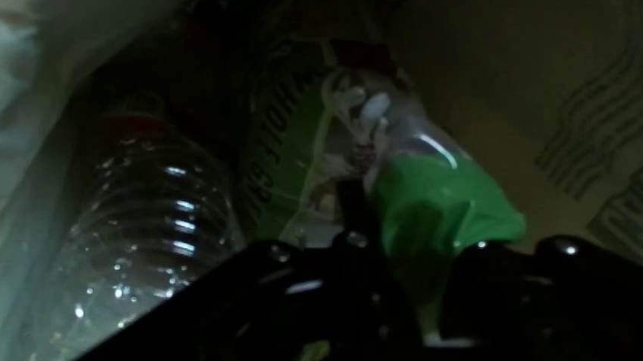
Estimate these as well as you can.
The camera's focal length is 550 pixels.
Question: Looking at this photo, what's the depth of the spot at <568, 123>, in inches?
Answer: 7.3 inches

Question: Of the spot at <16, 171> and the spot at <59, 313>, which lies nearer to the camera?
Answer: The spot at <16, 171>

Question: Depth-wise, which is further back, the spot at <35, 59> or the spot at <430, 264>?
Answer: The spot at <430, 264>

